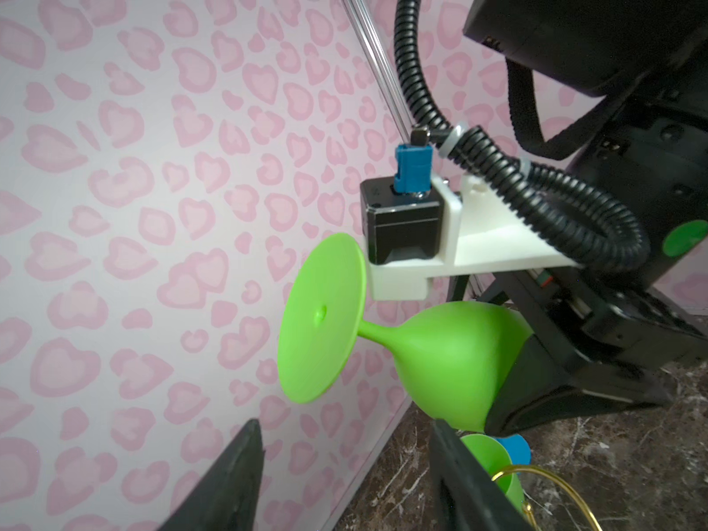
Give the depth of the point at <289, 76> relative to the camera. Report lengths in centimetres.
60.1
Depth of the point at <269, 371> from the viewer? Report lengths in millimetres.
548
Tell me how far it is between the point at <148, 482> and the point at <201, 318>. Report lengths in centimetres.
23.0
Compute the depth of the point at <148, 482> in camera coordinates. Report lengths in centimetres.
42.8
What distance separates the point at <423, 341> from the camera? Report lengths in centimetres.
16.1
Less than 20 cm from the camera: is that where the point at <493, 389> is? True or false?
True.
